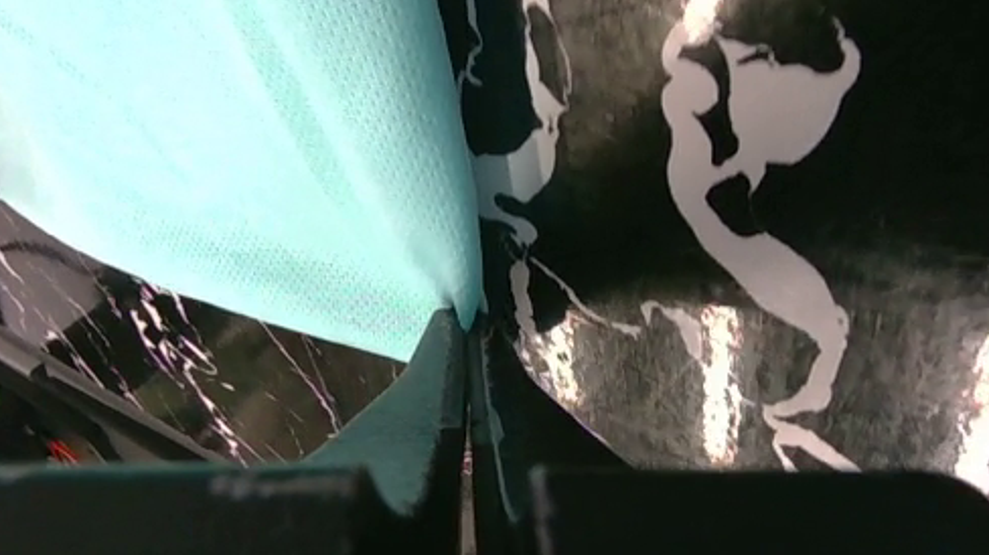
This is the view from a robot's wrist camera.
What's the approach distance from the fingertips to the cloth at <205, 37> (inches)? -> 1.2 in.
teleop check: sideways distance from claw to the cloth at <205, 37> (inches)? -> Left 1.7 in.
